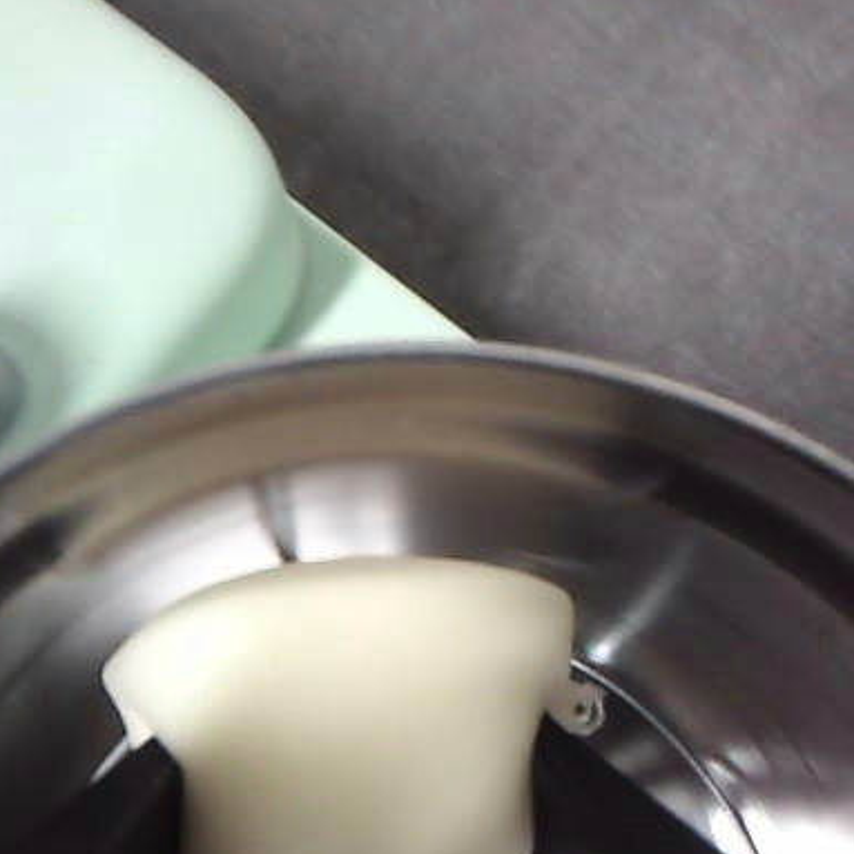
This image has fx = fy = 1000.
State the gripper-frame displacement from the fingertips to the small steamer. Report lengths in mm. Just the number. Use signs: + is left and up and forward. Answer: [-45, +20, -9]
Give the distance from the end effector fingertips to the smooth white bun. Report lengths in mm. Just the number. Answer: 26
